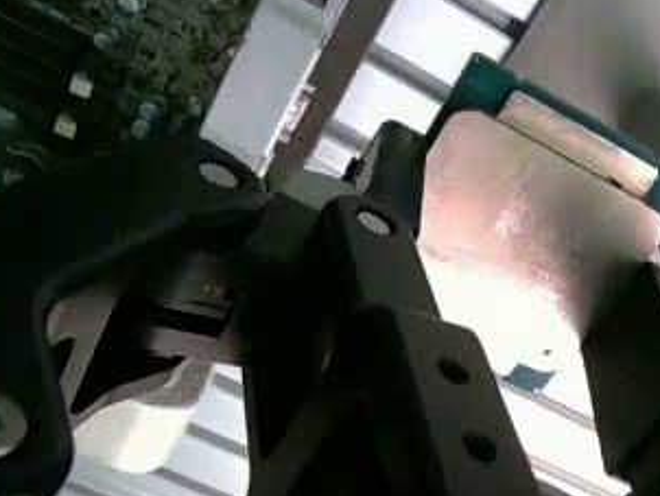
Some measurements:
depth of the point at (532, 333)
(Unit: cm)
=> Roughly 15 centimetres
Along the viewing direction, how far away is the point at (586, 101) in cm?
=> Roughly 37 centimetres
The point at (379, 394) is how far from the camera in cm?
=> Roughly 9 centimetres
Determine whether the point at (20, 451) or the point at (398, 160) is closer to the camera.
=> The point at (20, 451)
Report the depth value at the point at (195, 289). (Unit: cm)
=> Roughly 11 centimetres
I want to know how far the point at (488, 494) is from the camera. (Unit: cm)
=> Roughly 7 centimetres
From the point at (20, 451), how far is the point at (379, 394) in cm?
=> Roughly 3 centimetres
